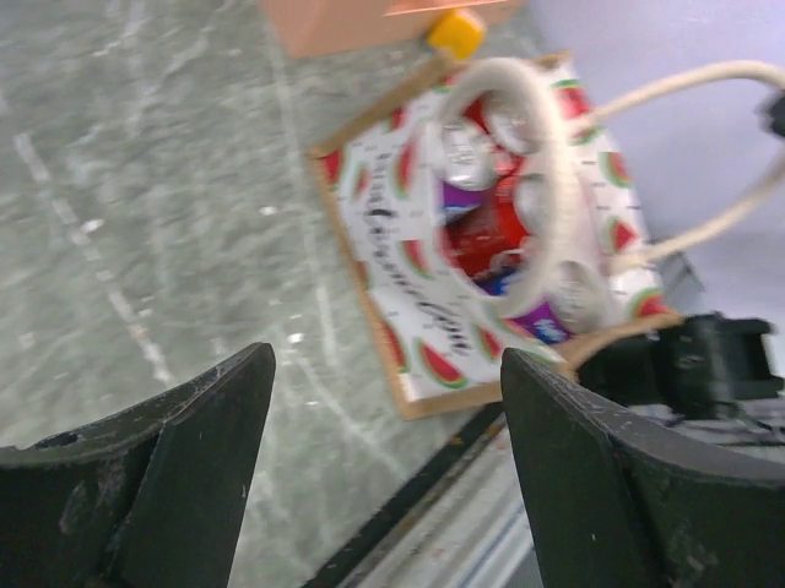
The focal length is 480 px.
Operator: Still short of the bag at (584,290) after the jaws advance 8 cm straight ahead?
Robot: yes
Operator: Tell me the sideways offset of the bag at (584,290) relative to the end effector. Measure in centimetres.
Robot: 13.2 cm right
